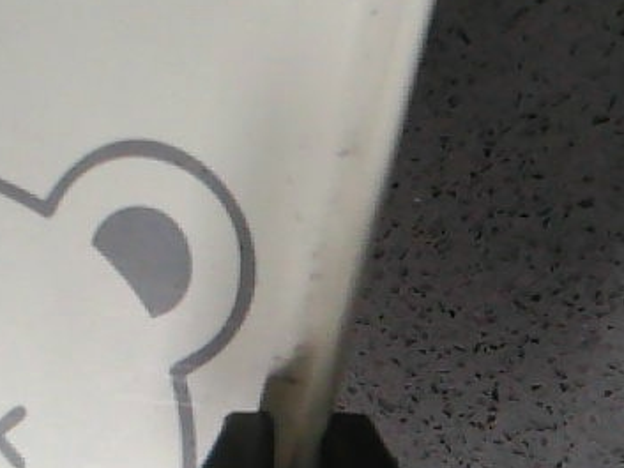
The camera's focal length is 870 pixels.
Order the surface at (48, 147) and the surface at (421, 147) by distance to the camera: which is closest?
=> The surface at (48, 147) is closer to the camera.
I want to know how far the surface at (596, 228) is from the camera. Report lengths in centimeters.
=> Around 20.8 cm.
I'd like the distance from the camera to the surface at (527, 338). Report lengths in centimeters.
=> About 21.1 cm.
